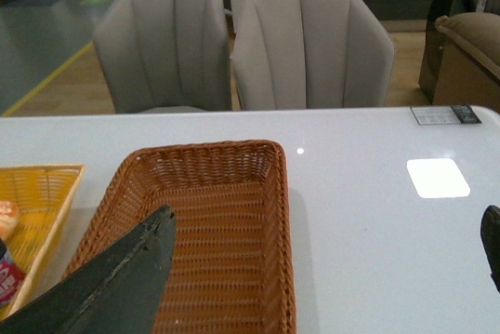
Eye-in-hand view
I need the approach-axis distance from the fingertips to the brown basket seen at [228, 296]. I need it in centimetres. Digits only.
19.7
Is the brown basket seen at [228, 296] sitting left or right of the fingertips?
left
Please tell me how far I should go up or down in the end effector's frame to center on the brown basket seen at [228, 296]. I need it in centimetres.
down: 30.6
